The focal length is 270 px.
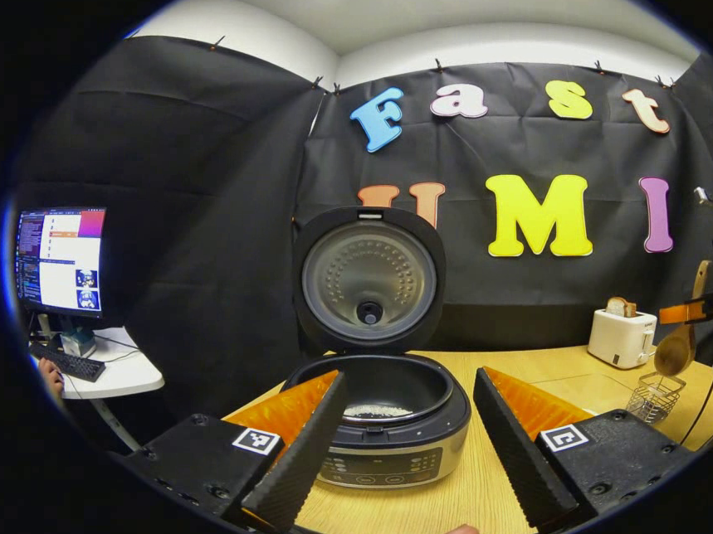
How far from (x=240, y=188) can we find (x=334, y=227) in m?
0.702

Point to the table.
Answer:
(466, 492)

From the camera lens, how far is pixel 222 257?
82.9 cm

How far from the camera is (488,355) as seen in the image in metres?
0.682

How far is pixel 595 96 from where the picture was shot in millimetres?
444

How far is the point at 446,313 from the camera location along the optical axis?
762 millimetres

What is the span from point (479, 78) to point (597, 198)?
27.86 inches

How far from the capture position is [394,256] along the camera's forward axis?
36.0 centimetres

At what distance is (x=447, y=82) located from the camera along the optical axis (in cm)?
77.3

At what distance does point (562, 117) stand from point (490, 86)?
1.027 ft

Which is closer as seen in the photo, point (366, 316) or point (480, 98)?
point (366, 316)

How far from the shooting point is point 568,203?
1.868ft

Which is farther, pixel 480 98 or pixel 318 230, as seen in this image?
pixel 480 98

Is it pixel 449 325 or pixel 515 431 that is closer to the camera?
pixel 515 431

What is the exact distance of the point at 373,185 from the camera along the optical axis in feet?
2.980

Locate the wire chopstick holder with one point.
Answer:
(654,398)

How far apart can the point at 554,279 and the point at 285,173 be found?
1053 mm

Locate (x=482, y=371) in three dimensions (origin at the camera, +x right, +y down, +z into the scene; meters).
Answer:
(0.069, 0.069, 0.127)

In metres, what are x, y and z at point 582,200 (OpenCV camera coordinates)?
(0.654, -0.230, 0.542)
